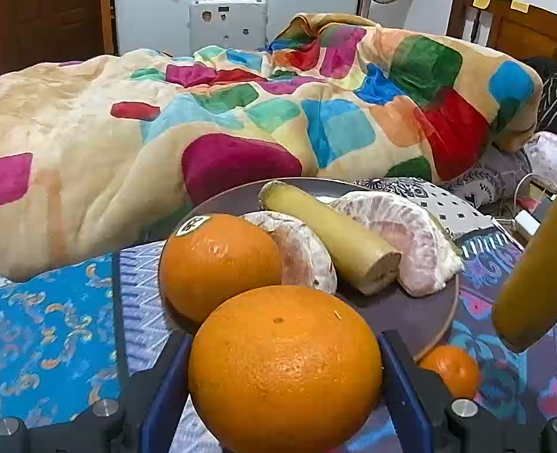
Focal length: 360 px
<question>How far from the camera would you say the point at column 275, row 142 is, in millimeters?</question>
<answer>Roughly 474 mm.</answer>
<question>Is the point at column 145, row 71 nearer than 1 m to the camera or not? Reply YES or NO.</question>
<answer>YES.</answer>
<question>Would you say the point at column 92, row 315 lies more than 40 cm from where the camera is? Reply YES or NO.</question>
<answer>NO.</answer>
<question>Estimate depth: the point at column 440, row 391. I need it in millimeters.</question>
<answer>Roughly 79 mm.</answer>
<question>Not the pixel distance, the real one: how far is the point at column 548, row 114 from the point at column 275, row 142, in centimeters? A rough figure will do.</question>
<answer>Roughly 89 cm.</answer>
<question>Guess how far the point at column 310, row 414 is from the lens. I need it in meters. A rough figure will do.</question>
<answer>Roughly 0.08 m.</answer>
